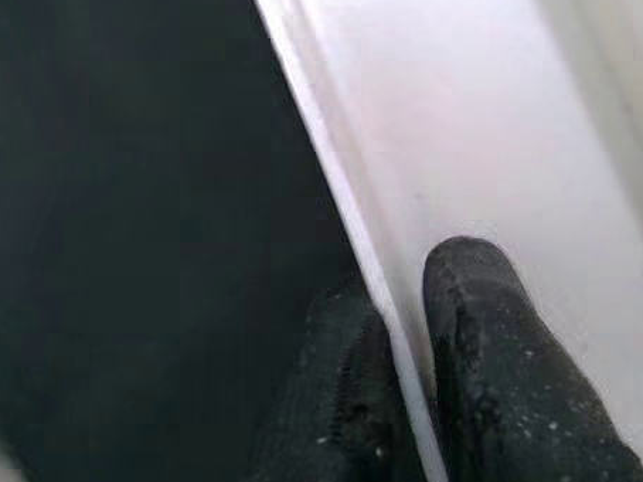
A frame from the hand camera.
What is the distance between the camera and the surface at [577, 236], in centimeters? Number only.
11.0
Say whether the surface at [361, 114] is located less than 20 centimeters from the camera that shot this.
Yes
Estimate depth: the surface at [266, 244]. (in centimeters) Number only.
12.0
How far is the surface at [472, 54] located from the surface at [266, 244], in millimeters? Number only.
59
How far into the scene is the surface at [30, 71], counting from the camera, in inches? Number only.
5.5
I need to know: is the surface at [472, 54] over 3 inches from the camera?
Yes
